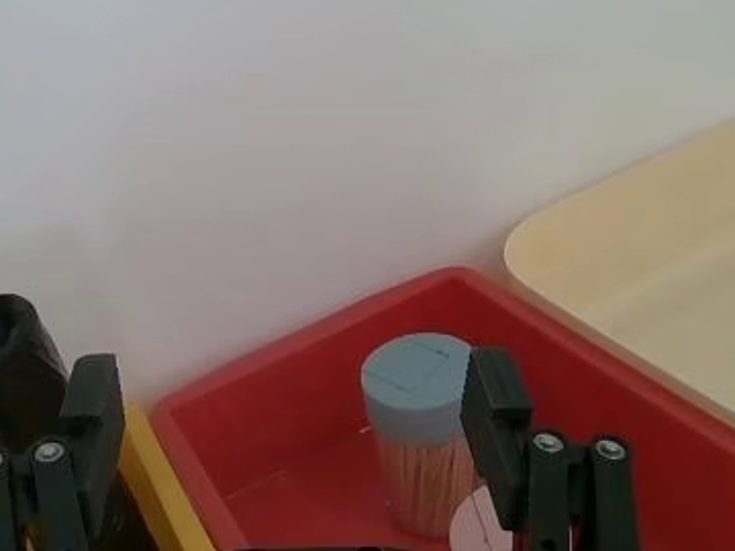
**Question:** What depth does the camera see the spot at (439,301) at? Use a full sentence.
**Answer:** The spot at (439,301) appears at a camera distance of 18.0 in.

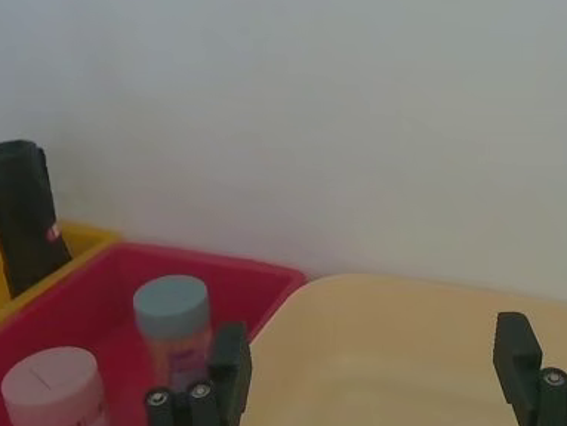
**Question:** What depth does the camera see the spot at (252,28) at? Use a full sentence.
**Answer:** The spot at (252,28) appears at a camera distance of 16.0 in.

